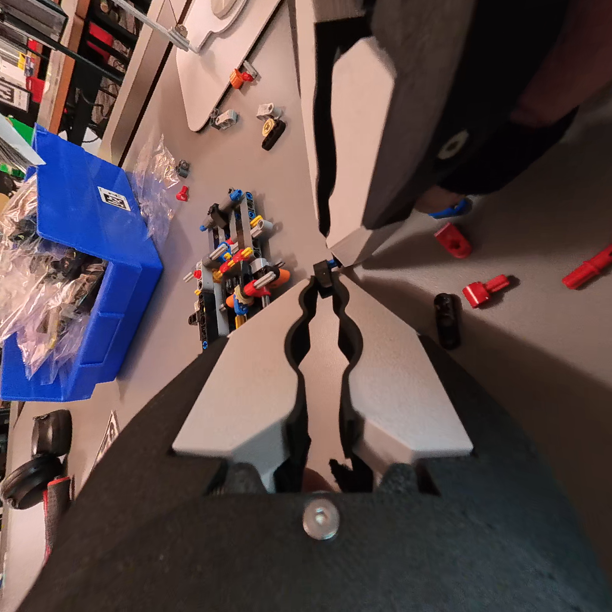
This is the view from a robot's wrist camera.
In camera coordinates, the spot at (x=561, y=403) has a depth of 9 cm.
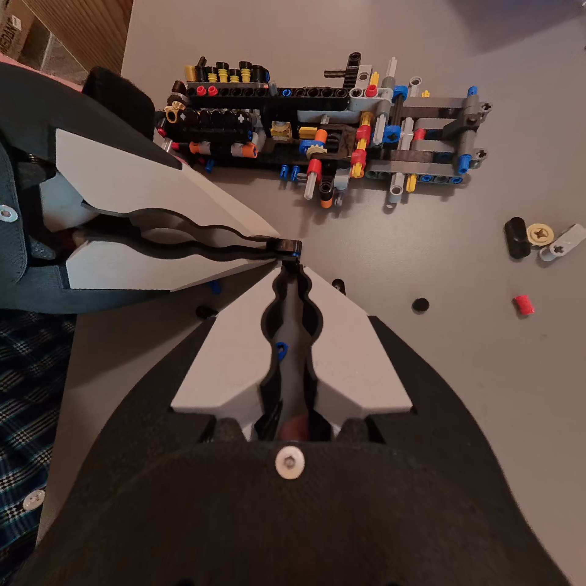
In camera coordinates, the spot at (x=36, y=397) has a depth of 17 cm.
